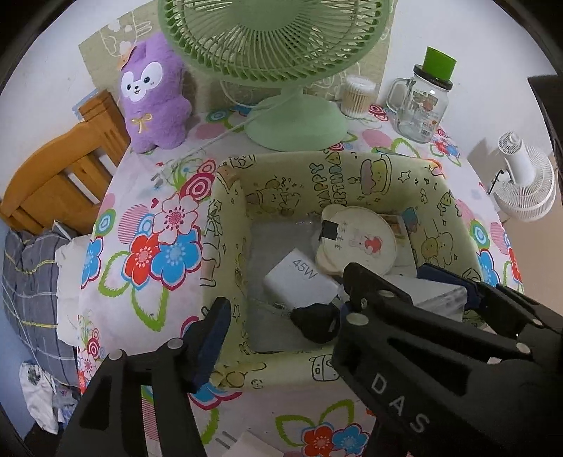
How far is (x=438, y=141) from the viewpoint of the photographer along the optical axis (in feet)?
1.07

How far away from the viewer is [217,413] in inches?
6.24

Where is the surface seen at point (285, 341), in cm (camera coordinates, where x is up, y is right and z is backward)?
(-8.7, 0.1, -18.4)

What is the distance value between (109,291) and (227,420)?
214 millimetres

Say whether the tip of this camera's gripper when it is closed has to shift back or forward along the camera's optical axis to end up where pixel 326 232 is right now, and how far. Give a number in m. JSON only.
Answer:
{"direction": "forward", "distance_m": 0.059}

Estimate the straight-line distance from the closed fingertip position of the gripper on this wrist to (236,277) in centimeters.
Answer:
4.6

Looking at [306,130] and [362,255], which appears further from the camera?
[306,130]

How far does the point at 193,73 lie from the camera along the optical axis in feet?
0.93

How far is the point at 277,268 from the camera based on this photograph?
186mm

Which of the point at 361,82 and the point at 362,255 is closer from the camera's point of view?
the point at 362,255

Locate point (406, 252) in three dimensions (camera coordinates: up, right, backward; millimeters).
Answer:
(-6, 124, -195)

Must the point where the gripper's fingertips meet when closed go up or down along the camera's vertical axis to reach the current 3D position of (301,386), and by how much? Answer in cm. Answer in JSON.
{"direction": "down", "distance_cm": 3.5}

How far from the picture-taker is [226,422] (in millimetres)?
154

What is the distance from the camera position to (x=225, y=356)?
0.11m

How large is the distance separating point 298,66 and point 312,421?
0.34 m

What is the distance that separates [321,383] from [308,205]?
15.6 centimetres

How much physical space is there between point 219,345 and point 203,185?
0.796 feet

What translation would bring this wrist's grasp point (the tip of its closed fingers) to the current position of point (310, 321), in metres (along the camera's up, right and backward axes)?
(-0.025, 0.021, -0.033)

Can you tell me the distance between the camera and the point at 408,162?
0.16m

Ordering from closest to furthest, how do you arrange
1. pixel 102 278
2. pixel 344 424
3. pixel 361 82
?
1. pixel 344 424
2. pixel 102 278
3. pixel 361 82

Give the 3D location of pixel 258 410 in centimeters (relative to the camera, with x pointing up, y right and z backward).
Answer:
(-15.7, -2.4, -16.2)

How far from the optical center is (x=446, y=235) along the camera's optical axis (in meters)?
0.15

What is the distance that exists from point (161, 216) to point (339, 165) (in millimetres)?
231

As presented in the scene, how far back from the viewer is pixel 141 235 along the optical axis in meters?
0.25

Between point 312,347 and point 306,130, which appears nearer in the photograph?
point 312,347

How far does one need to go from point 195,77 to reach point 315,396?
51.9cm

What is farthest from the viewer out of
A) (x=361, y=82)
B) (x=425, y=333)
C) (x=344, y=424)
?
(x=361, y=82)
